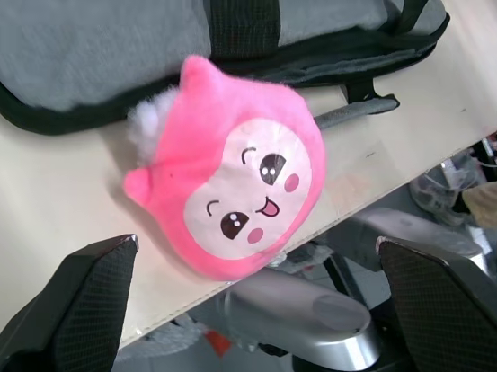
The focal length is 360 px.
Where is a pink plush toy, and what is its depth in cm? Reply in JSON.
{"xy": [232, 176], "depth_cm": 14.6}
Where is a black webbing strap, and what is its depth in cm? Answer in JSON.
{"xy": [245, 22], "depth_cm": 17.7}
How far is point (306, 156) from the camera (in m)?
0.16
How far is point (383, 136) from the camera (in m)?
0.26
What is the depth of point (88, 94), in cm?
15.6
